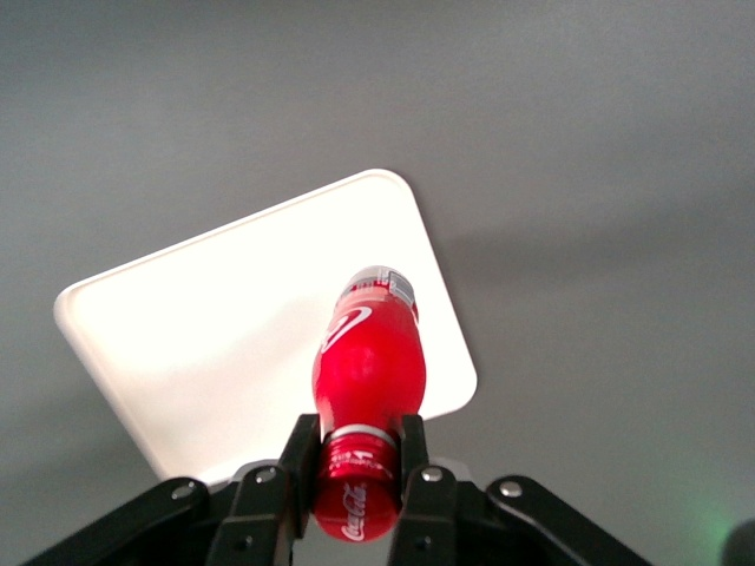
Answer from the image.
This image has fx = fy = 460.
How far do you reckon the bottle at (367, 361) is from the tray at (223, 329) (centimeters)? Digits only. 32
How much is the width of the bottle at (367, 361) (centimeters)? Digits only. 4
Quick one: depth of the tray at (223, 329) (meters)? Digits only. 0.45
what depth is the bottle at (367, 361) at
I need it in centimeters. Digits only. 16
